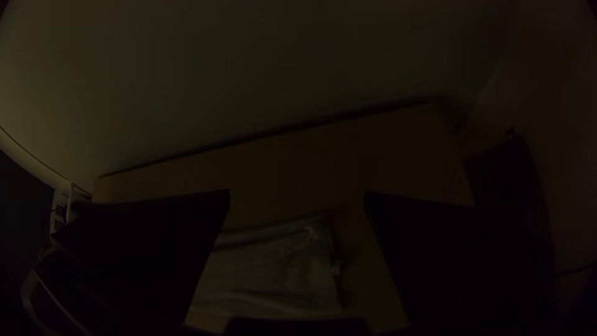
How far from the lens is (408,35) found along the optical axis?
308 mm

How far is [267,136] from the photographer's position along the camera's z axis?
0.50 meters

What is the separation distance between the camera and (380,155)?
0.40 m

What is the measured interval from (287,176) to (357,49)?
273 mm

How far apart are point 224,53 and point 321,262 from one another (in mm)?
384

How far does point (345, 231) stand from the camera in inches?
13.64

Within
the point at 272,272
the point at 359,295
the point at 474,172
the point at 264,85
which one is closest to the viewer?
the point at 359,295

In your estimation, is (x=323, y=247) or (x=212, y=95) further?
(x=212, y=95)

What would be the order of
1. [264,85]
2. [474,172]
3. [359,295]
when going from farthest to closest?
[474,172], [264,85], [359,295]

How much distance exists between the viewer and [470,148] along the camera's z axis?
2.760ft

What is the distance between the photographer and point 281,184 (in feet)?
1.36

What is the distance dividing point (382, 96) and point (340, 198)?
246 millimetres

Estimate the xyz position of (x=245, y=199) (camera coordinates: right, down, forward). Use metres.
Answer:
(-0.105, 0.117, 0.415)

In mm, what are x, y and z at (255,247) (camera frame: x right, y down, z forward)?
(-77, 196, 356)

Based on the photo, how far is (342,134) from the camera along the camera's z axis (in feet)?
1.43

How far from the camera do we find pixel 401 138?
1.321 feet

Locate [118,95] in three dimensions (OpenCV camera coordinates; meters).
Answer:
(-0.381, -0.099, 0.328)

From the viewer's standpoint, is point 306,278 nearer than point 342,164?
Yes

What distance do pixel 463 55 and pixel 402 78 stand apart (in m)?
0.17

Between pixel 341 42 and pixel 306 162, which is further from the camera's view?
pixel 306 162

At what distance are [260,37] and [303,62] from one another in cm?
9.0

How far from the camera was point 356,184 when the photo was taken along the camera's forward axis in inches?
15.04

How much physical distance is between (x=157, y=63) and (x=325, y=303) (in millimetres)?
505
